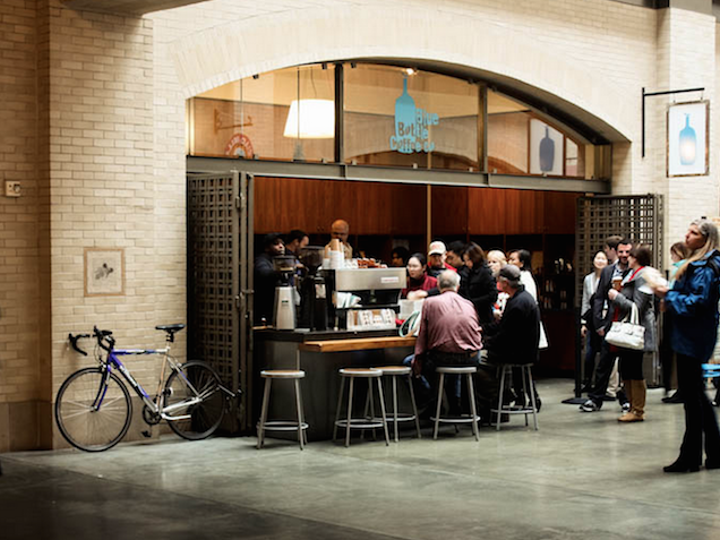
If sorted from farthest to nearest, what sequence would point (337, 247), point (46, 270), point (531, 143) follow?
1. point (531, 143)
2. point (337, 247)
3. point (46, 270)

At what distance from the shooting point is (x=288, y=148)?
12.8 m

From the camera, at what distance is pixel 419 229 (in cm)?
1849

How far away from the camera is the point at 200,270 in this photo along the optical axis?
11738 millimetres

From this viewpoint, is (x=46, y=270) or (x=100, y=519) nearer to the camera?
(x=100, y=519)

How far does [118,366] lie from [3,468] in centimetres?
147

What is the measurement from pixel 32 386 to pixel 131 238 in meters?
1.69

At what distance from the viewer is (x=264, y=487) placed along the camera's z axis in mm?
8901

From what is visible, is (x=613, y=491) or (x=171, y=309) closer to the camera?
(x=613, y=491)

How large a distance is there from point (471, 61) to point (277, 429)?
5880 millimetres

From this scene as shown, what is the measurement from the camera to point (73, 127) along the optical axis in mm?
10683

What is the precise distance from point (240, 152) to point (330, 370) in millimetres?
2693

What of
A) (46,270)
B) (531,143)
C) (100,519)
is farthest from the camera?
(531,143)

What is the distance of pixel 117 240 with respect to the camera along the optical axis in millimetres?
10976

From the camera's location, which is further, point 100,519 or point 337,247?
point 337,247

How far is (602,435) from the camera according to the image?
11.6 meters

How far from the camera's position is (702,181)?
56.9 feet

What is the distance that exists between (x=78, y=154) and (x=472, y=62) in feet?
18.7

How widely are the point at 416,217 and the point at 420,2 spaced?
5.24m

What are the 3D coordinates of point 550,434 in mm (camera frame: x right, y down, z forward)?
(1929, 1661, 11709)

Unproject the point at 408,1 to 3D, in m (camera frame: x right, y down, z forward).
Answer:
(0.57, -3.17, 13.68)

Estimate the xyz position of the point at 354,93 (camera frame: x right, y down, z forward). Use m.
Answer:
(-0.06, -2.06, 13.46)

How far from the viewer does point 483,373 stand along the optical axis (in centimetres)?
1214
